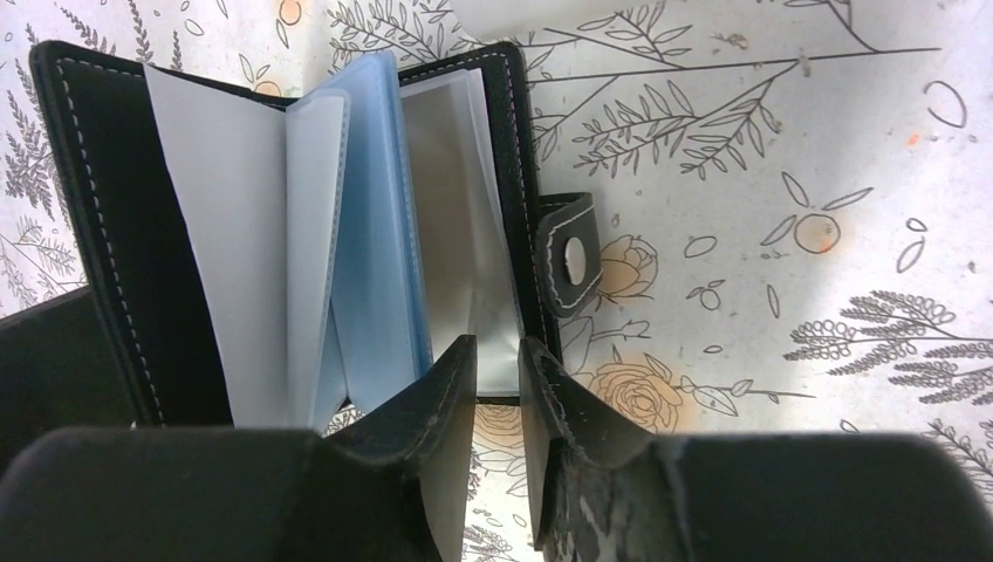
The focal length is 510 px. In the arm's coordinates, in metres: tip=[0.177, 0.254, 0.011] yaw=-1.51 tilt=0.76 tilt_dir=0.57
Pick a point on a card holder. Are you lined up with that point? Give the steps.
Card holder: pixel (132, 225)
Where the gripper would land if lowered straight down: (500, 347)
Offset right in the picture ≈ -0.048 m
Offset up in the picture ≈ 0.042 m
Picture right, in the arm's axes = (cos(yaw), sin(yaw)) = (cos(-1.51), sin(-1.51)) = (0.061, -0.998)
Picture up, in the arm's axes = (-sin(yaw), cos(yaw)) = (0.998, 0.061)
Move = offset right × picture right + offset up × picture up = -0.048 × (0.061, -0.998) + 0.042 × (0.998, 0.061) = (0.039, 0.050) m
New position = tip + move = (0.177, 0.254) + (0.039, 0.050) = (0.216, 0.304) m
Distance to move = √(0.039² + 0.050²) = 0.063 m
Lined up (within 0.02 m)? 0.063 ≥ 0.02, so no
